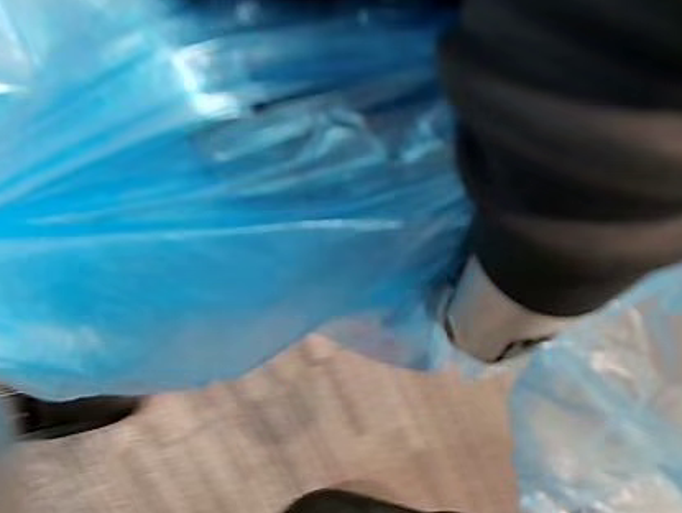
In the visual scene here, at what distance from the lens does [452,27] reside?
0.238 ft

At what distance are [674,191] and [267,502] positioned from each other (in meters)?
0.700

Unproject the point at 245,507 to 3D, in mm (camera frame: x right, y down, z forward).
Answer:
(-123, 326, 642)

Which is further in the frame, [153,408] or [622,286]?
[153,408]

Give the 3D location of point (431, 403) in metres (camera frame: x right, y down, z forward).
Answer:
(0.156, 0.252, 0.821)

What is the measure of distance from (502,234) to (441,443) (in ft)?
2.692

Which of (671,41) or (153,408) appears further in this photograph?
(153,408)

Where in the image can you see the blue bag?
(150, 224)

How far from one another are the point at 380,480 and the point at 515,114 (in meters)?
0.772

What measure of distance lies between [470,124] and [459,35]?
0.013 meters

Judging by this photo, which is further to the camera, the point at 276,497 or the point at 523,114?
the point at 276,497

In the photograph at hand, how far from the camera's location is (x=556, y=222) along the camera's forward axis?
6.8cm

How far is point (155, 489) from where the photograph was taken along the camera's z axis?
59.9cm

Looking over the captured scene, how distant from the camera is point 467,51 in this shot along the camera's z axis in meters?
0.066

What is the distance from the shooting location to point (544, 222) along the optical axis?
0.069 meters

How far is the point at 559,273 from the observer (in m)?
0.076

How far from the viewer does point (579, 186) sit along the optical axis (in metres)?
0.063

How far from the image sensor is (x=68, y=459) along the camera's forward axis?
565 millimetres
